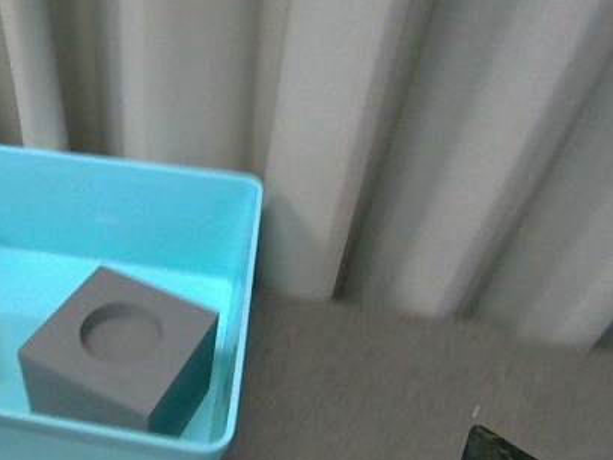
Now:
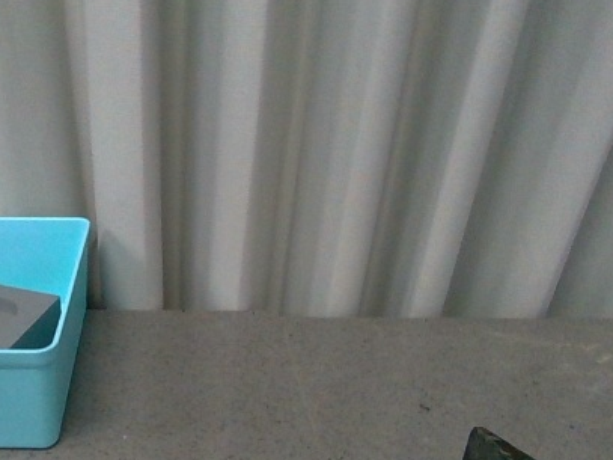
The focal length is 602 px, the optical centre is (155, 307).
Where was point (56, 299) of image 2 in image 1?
[214, 318]
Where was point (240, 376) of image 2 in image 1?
[440, 434]
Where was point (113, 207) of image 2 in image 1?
[298, 169]
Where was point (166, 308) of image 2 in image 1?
[338, 299]
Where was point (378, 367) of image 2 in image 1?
out of view
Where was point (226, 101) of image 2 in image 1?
[515, 37]
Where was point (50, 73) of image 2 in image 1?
out of view
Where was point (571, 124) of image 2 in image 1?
out of view
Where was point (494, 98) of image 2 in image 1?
out of view
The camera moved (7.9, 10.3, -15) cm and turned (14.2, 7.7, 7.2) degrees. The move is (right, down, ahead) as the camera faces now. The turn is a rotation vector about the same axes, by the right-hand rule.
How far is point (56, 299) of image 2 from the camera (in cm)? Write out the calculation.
In image 1: (214, 318)
Lens distortion: small
Without the rotation = (214, 318) rotated by (-14.2, -7.7, -7.2) degrees = (144, 468)
Parallax in y = 468 - 299 = 169 px
Pixels from centre = 468 - 307 = 161 px
Depth = (focal length * move down - pixels from centre * move ahead) / parallax = (602 * 10.3 - 161 * (-15)) / 169 = (6200.6 - (-2415)) / 169 = 8615.6 / 169 = 51.0 cm
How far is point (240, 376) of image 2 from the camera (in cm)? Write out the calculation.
In image 1: (440, 434)
Lens distortion: small
Without the rotation = (440, 434) rotated by (-14.2, -7.7, -7.2) degrees = (387, 555)
Parallax in y = 555 - 376 = 179 px
Pixels from centre = 555 - 307 = 248 px
Depth = (focal length * move down - pixels from centre * move ahead) / parallax = (602 * 10.3 - 248 * (-15)) / 179 = (6200.6 - (-3720)) / 179 = 9920.6 / 179 = 55.4 cm
